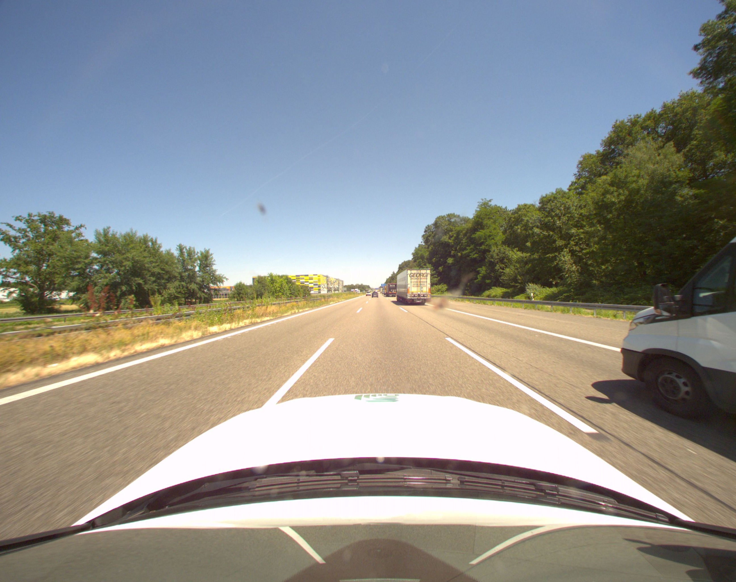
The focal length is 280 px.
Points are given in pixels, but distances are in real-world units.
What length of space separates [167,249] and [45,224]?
47435 millimetres

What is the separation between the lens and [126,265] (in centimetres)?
3439

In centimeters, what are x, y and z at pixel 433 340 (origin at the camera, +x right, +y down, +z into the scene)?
(187, 154, 849)

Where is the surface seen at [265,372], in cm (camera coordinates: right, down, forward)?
(-206, 158, 527)

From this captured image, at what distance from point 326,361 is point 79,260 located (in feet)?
141

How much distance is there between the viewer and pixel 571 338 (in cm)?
830

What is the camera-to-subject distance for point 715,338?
296 centimetres

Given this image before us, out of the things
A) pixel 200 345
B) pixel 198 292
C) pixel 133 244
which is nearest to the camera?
pixel 200 345

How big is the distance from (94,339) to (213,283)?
2002 inches

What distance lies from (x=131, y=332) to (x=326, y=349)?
589 cm

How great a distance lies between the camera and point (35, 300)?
62.1 metres

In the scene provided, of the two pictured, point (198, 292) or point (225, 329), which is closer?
point (225, 329)

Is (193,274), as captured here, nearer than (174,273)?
No

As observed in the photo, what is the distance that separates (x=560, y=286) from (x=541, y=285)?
8722 millimetres

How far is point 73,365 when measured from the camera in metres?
5.82

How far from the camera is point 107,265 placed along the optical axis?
3430 centimetres

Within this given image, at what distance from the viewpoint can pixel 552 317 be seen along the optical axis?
50.9 ft

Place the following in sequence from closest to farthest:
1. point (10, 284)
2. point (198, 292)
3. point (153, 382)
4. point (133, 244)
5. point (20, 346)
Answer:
point (153, 382) → point (20, 346) → point (133, 244) → point (198, 292) → point (10, 284)

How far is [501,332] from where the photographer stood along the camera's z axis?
9731 millimetres

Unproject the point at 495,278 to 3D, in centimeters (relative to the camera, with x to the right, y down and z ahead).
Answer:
(2698, -232, 6093)

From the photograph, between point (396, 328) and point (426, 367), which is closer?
point (426, 367)

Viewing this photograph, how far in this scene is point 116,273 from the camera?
37401 millimetres

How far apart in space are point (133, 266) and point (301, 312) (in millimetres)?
29625
